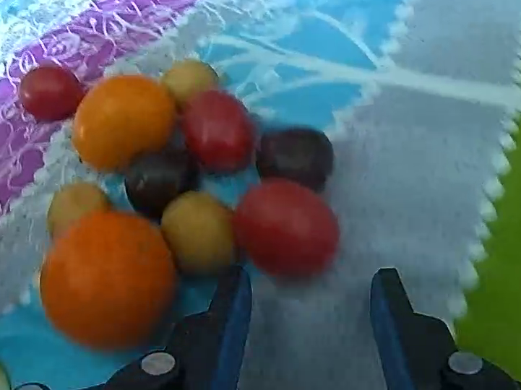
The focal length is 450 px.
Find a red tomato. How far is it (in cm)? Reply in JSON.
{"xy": [284, 227], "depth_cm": 11.8}
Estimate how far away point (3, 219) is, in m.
0.151
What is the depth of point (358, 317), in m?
0.118
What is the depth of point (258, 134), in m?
0.162
